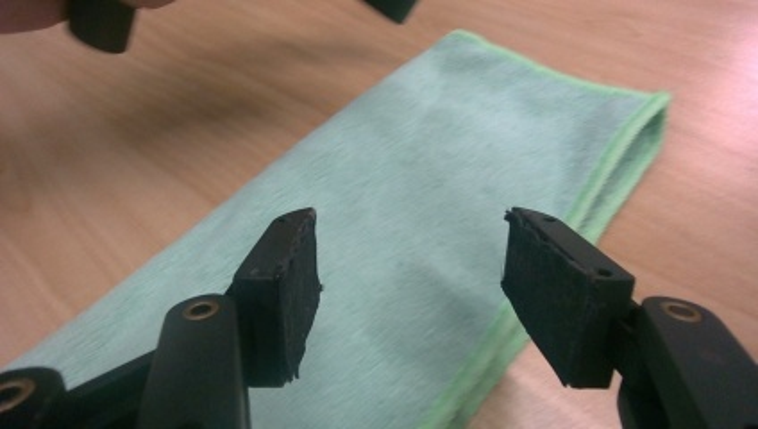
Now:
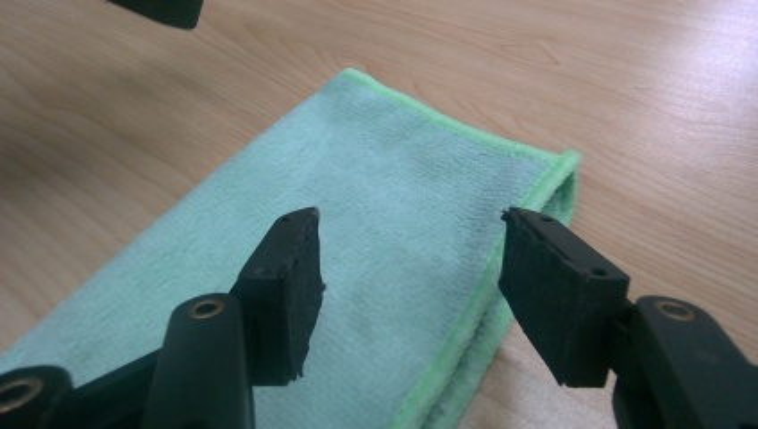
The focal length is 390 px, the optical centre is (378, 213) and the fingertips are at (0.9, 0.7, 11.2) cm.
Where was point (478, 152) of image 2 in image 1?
[577, 95]
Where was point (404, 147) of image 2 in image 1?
[510, 90]
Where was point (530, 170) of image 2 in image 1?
[625, 105]
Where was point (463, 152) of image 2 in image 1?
[564, 95]
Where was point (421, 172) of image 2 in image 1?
[527, 109]
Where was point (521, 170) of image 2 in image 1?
[617, 106]
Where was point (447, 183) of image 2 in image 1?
[550, 117]
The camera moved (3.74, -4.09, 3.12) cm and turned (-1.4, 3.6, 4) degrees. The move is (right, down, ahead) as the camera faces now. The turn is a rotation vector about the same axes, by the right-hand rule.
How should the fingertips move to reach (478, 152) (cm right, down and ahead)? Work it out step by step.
Same point in image 1: (577, 95)
Lens distortion: small
Corrected for the turn = (577, 95) rotated by (1.4, -3.6, -4) degrees = (540, 76)
Parallax in y = 76 − 152 = -76 px
Pixels from centre = 76 − 213 = -137 px
Depth = (focal length × move down − pixels from centre × move ahead) / parallax = (390 × (-4.09) − (-137) × 3.12) / (-76) = (-1595.1 − (-427.44)) / (-76) = -1167.66 / (-76) = 15.4 cm
Right of the camera = (x − centre x) × depth / focal length = (478 − 378) × 15.4 / 390 = 3.9 cm
Down from the camera = (y − centre y) × depth / focal length = (152 − 213) × 15.4 / 390 = -2.4 cm
From the fingertips = (right, down, depth) − fingertips = (3.9, -2.4, 15.4) − (0.9, 0.7, 11.2) = (3.0, -3.1, 4.2) cm
Between the fingers? no
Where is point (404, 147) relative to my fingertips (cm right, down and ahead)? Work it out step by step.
Same point in image 1: (510, 90)
Lens distortion: small
Corrected for the turn = (510, 90) rotated by (1.4, -3.6, -4) degrees = (475, 74)
Parallax in y = 74 − 147 = -73 px
Pixels from centre = 74 − 213 = -139 px
Depth = (focal length × move down − pixels from centre × move ahead) / parallax = (390 × (-4.09) − (-139) × 3.12) / (-73) = (-1595.1 − (-433.68)) / (-73) = -1161.42 / (-73) = 15.9 cm
Right of the camera = (x − centre x) × depth / focal length = (404 − 378) × 15.9 / 390 = 1.1 cm
Down from the camera = (y − centre y) × depth / focal length = (147 − 213) × 15.9 / 390 = -2.7 cm
From the fingertips = (right, down, depth) − fingertips = (1.1, -2.7, 15.9) − (0.9, 0.7, 11.2) = (0.2, -3.4, 4.7) cm
Between the fingers? no
